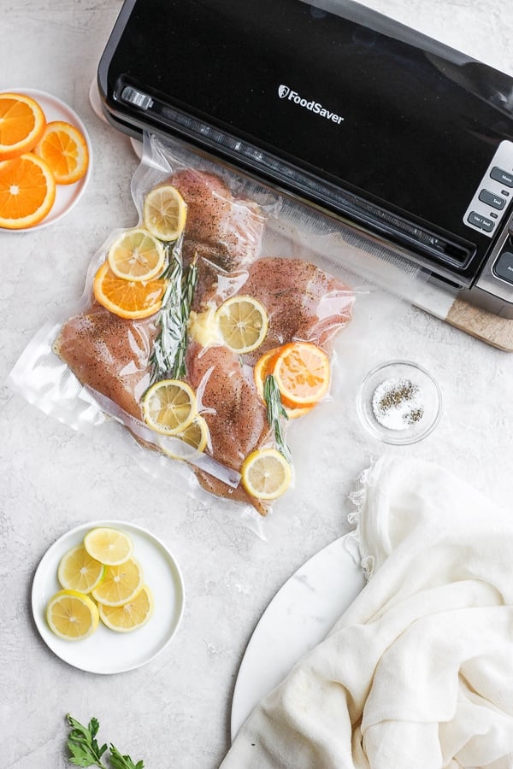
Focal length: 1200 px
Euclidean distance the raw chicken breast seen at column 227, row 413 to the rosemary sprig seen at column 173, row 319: 0.1m
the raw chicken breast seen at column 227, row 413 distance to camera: 1.2m
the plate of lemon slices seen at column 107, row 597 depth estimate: 1.2m
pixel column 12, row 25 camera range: 1.3m
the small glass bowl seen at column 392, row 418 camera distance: 1.2m
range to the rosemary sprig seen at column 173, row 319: 1.2m
